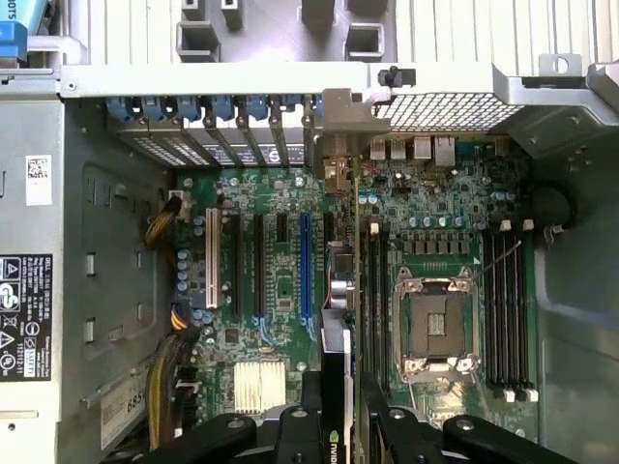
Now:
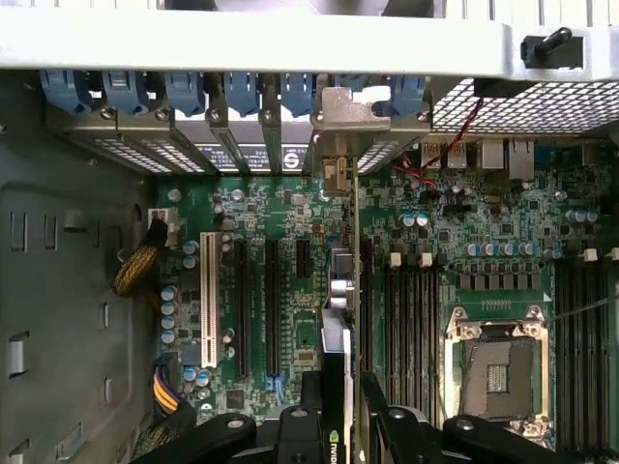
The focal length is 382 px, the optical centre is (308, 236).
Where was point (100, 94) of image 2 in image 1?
[138, 109]
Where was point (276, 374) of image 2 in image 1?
[261, 315]
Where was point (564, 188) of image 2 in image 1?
[489, 174]
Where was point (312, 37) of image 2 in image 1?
[256, 75]
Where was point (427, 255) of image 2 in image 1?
[374, 225]
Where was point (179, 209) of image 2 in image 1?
[191, 193]
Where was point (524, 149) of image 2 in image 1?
[447, 143]
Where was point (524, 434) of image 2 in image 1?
[458, 369]
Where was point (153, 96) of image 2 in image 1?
[170, 110]
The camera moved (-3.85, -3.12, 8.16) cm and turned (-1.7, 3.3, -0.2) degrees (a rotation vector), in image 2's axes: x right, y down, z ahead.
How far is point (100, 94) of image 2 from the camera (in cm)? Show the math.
Match in image 1: (138, 109)
Lens distortion: small
Without the rotation = (138, 109) rotated by (1.7, -3.3, 0.2) degrees = (109, 92)
Parallax in x = 109 - 100 = 9 px, too small to triangulate
Depth by eye ≈ 14.0 cm
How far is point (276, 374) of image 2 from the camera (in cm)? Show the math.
Match in image 1: (261, 315)
Lens distortion: small
Without the rotation = (261, 315) rotated by (1.7, -3.3, 0.2) degrees = (239, 304)
Parallax in y = 304 - 374 = -70 px
Pixels from centre = 304 - 236 = 68 px
Depth = (focal length × move down - pixels from centre × move ahead) / parallax = (382 × (-3.12) - 68 × 8.16) / (-70) = (-1191.84 - 554.88) / (-70) = -1746.72 / (-70) = 25.0 cm
